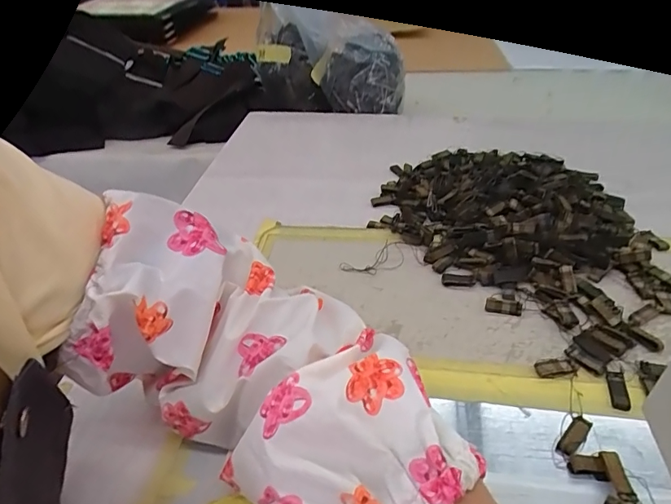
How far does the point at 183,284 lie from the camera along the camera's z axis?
23.5 centimetres

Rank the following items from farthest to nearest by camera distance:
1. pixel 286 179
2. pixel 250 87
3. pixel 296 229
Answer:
pixel 250 87 > pixel 286 179 > pixel 296 229

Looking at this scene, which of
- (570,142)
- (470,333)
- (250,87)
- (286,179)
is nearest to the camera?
(470,333)

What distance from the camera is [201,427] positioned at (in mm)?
250

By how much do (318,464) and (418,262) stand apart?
232 millimetres

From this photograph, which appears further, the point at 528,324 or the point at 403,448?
the point at 528,324

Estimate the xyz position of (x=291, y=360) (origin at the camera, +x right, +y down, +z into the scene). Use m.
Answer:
(-0.022, 0.055, 0.232)

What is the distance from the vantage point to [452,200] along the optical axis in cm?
46.7

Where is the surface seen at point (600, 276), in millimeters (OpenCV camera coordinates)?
(218, 20, 376)

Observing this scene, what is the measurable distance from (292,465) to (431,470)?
0.192 feet

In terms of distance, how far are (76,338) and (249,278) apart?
0.307 feet

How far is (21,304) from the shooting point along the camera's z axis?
0.195 m

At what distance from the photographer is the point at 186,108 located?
0.799 metres

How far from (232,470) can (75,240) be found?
13.4 centimetres

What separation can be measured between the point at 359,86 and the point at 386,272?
0.396 metres

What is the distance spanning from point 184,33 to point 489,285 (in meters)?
1.162

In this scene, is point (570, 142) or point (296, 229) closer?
point (296, 229)

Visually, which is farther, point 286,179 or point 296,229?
point 286,179

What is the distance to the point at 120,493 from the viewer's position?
258 millimetres

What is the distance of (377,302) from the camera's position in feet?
1.210

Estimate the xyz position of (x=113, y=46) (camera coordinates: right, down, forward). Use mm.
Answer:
(-440, -407, 909)

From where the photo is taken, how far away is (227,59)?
37.43 inches

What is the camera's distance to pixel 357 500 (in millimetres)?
187
